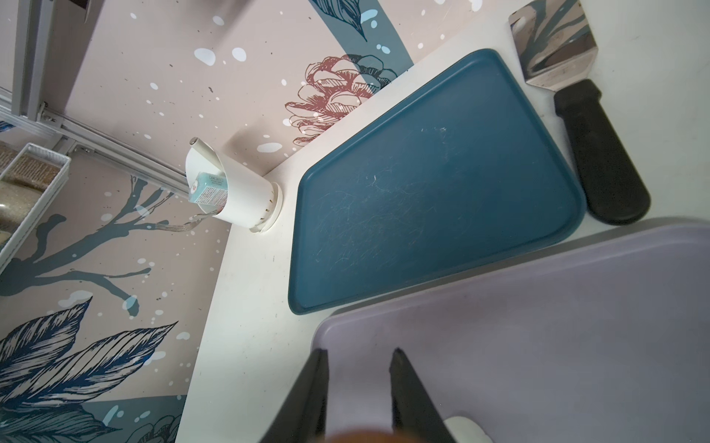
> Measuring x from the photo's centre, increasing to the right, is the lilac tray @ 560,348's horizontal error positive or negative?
positive
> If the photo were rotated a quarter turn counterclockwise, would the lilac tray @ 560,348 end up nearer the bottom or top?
top
